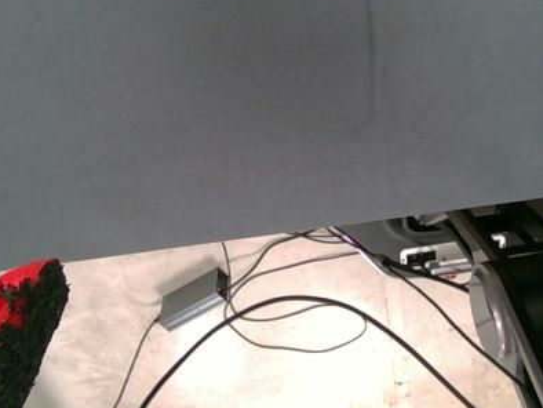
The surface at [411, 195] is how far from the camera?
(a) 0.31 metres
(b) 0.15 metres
a
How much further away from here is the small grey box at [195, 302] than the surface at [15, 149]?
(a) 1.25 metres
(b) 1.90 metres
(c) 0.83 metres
a
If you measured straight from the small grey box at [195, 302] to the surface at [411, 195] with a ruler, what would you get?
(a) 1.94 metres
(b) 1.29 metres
b
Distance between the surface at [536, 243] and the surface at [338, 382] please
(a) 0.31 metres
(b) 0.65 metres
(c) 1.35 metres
c
